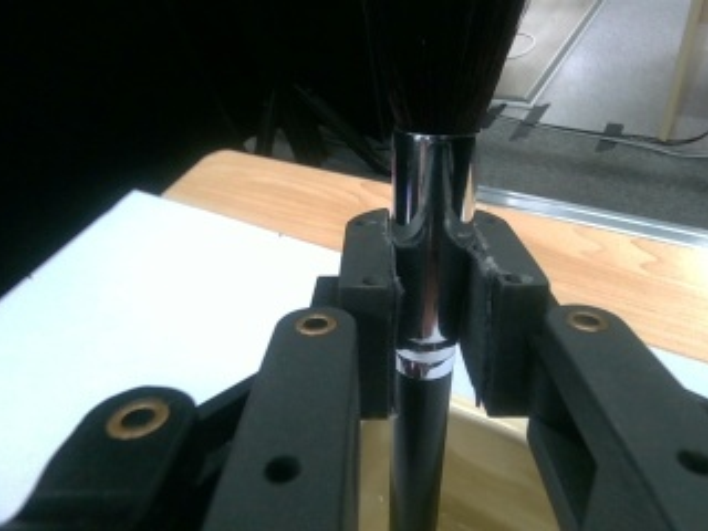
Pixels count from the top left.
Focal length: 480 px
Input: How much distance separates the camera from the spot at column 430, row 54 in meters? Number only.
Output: 0.08
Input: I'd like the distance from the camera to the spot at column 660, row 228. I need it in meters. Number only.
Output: 1.16
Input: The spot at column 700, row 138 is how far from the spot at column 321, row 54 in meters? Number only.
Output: 1.13
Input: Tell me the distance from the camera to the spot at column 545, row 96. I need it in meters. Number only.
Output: 1.67
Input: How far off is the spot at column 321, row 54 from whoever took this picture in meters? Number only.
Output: 1.37
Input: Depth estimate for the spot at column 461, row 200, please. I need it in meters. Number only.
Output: 0.09
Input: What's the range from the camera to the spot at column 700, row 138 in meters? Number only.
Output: 1.33
